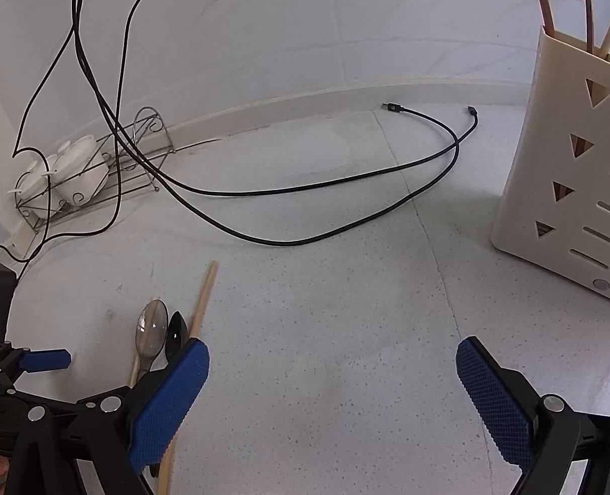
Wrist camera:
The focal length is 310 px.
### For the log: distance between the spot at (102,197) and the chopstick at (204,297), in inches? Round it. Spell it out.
twelve inches

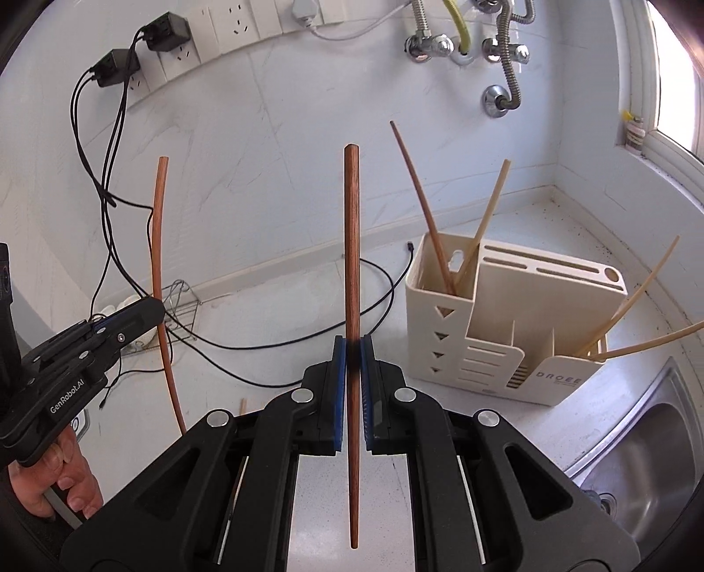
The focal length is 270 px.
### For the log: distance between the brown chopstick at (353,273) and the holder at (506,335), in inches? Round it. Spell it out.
eight inches

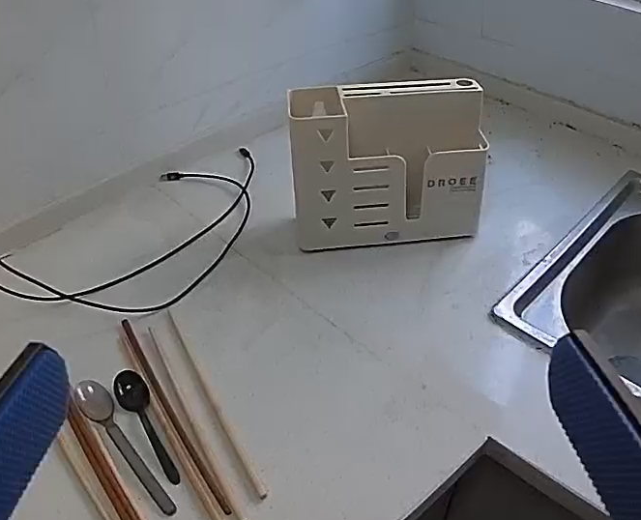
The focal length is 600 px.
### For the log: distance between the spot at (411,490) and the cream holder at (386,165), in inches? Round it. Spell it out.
thirteen inches

